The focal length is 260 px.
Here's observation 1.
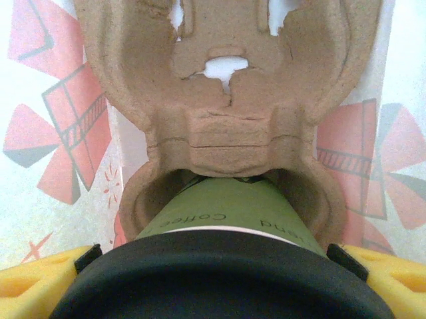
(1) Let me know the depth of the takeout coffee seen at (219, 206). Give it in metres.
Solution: That's 0.077 m.
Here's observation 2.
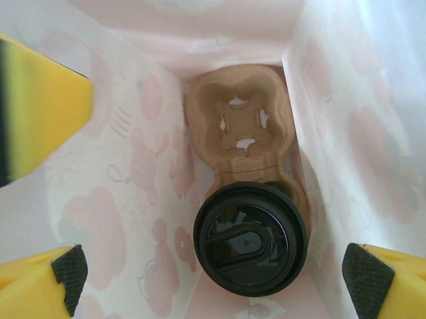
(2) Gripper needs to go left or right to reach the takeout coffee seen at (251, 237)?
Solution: From what I can see, right.
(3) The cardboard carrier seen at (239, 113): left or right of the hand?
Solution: The answer is right.
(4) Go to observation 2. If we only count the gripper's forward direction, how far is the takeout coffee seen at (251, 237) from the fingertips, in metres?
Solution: Roughly 0.080 m.
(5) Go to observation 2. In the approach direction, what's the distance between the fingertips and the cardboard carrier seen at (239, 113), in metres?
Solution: About 0.221 m.
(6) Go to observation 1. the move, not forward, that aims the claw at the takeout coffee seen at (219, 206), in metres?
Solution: It needs 0.002 m right and 0.026 m up.
